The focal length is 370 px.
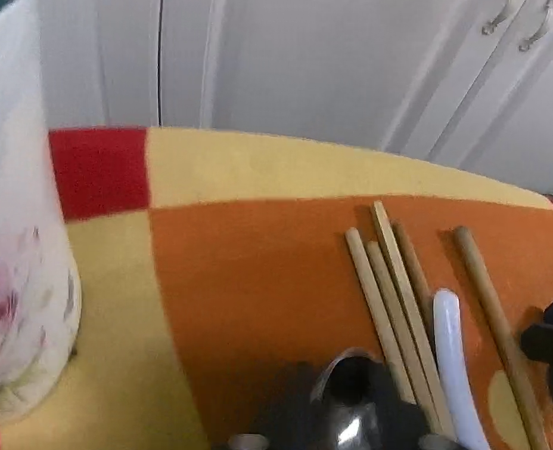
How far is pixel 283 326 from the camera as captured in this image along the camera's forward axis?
13.4cm

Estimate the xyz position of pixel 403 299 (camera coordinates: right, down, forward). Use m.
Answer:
(0.052, 0.030, 0.142)

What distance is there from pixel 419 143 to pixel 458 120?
7.9 cm

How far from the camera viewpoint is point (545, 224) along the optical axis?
0.201 metres

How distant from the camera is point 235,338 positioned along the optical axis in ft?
0.422

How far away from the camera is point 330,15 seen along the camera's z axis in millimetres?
397

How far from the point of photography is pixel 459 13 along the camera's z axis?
0.380 meters

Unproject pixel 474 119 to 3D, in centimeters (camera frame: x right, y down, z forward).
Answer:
(31.7, -18.8, 53.1)

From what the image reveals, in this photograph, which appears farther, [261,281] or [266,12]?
[266,12]

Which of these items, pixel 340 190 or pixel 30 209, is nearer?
pixel 30 209

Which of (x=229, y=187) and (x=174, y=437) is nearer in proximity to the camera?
(x=174, y=437)

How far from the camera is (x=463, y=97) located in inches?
19.53

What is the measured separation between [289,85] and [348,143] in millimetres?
150

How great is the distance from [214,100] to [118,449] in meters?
0.465

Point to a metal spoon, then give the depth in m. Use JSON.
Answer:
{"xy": [347, 435], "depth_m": 0.099}

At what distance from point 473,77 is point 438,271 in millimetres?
446

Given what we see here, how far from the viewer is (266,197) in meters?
0.172

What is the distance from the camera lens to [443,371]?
12.3cm
